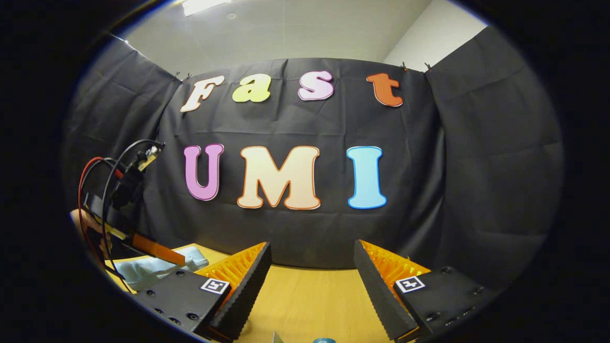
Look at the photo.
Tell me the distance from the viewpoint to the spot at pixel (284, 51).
I'd estimate 189.3 cm.
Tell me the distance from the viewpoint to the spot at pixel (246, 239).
I'd estimate 72.3 cm.
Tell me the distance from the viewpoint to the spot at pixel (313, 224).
I'd estimate 72.2 cm.
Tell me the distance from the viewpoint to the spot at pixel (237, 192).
I'd estimate 75.2 cm.
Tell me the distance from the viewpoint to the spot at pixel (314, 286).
I'd estimate 53.7 cm.
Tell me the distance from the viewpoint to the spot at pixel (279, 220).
I'd estimate 73.3 cm.
